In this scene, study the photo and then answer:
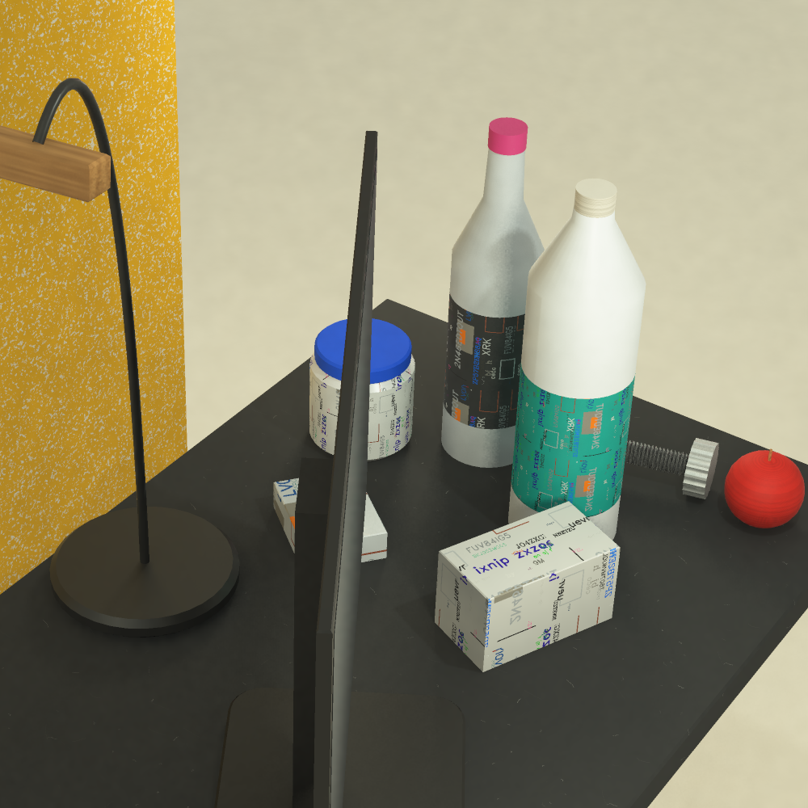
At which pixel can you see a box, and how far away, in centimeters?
[526, 585], 154.2 centimeters

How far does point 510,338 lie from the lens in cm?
170.0

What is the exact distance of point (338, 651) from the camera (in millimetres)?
1111

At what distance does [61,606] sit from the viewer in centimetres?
160.1

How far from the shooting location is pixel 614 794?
1471mm

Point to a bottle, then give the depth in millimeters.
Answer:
(490,309), 1682 millimeters

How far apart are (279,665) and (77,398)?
0.587m

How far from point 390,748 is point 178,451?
831mm

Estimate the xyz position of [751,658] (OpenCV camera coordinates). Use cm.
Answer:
(26.2, 19.2, 159.5)

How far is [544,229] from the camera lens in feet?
10.849

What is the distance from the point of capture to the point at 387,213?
332.8 cm

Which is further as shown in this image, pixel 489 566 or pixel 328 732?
pixel 489 566

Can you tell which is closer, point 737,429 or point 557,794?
point 557,794

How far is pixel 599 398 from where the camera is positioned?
1.592m

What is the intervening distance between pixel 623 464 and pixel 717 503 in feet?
0.407

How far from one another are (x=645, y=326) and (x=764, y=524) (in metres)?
1.410

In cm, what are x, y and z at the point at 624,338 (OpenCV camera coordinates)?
(16.3, -4.8, 157.0)

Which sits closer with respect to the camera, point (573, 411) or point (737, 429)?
point (573, 411)

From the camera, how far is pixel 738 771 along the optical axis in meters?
2.357
